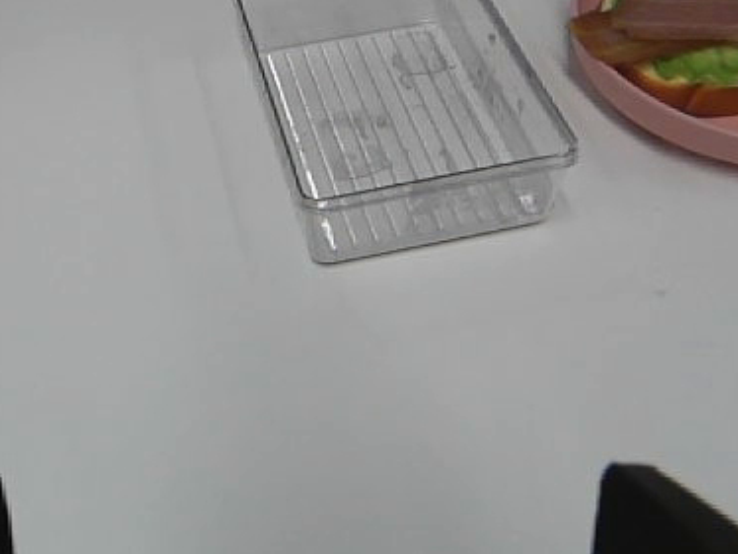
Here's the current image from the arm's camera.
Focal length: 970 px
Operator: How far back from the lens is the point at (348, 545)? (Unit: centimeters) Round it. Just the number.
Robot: 38
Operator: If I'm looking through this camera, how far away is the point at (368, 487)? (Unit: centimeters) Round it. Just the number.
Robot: 39
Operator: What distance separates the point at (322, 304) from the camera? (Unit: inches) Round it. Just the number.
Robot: 18
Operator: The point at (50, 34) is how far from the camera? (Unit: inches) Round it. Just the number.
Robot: 23
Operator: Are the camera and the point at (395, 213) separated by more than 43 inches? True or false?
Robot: false
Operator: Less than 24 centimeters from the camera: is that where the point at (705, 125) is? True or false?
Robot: false
